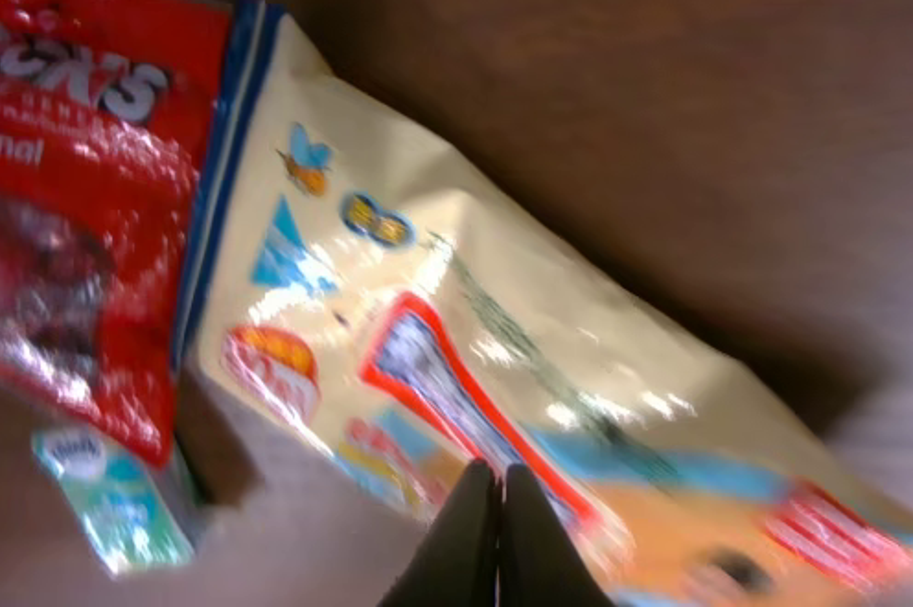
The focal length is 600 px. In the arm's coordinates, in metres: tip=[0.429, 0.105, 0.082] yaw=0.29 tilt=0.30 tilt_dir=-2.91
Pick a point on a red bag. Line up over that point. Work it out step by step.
Red bag: pixel (69, 56)
Where the gripper would land: (569, 318)
Offset right in the image ≈ -0.159 m
Offset up in the image ≈ 0.059 m
Image right, in the arm's axes = (cos(yaw), sin(yaw)) = (cos(0.29), sin(0.29)) = (0.958, 0.286)
Image up, in the arm's axes = (-sin(yaw), cos(yaw)) = (-0.286, 0.958)
Move = offset right · image right + offset up · image up = -0.159 · (0.958, 0.286) + 0.059 · (-0.286, 0.958) = (-0.169, 0.011) m
Target = tip + move = (0.429, 0.105) + (-0.169, 0.011) = (0.260, 0.116) m
Length of the move = √((-0.169)² + 0.011²) = 0.169 m
Lined up before moving (within 0.02 m)? 0.169 ≥ 0.02, so no
